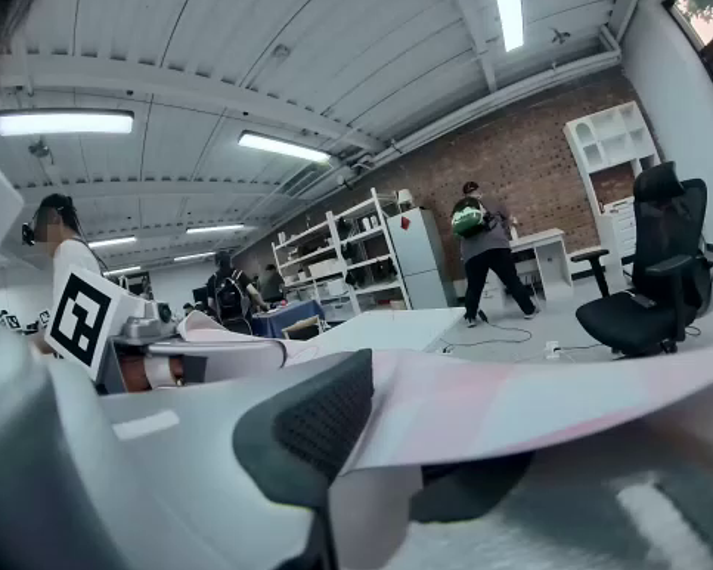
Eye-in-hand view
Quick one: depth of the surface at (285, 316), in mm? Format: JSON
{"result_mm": 2316}
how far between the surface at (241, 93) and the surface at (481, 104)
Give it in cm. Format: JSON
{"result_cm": 260.2}
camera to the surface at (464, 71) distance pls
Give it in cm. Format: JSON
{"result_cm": 162.3}
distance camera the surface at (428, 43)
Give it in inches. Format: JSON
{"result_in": 49.0}
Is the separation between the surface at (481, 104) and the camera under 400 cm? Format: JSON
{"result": true}
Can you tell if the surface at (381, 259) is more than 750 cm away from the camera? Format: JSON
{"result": false}
